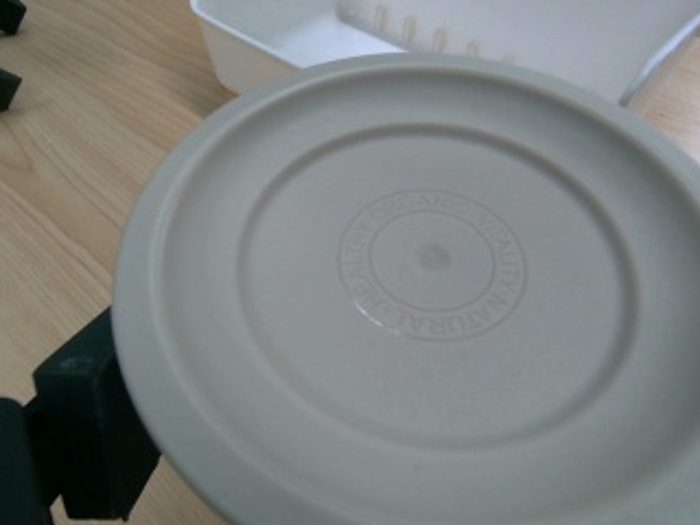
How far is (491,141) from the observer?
0.091 m

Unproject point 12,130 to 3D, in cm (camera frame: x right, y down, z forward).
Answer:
(-18.7, -7.3, 26.6)

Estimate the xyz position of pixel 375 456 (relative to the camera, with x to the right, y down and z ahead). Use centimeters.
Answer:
(0.3, 2.4, 5.9)

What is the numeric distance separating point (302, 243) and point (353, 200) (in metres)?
0.013

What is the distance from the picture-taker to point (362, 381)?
6.7 centimetres

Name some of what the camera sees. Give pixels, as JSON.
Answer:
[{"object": "tub", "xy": [261, 42]}, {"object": "lid", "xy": [445, 296]}]

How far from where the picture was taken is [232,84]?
26.8cm

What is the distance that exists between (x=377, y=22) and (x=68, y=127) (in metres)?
0.207

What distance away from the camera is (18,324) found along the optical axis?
0.190 metres

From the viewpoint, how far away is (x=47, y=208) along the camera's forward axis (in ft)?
0.754

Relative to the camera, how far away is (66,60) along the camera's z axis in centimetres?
31.3

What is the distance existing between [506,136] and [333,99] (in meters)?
0.034

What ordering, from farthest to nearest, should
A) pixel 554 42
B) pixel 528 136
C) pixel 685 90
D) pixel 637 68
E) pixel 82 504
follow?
pixel 685 90 → pixel 554 42 → pixel 637 68 → pixel 528 136 → pixel 82 504

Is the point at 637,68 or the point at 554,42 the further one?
the point at 554,42

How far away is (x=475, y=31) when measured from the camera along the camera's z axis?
0.288 meters

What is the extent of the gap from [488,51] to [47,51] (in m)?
0.288

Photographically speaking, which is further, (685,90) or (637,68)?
(685,90)

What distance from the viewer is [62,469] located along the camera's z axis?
6.7 cm
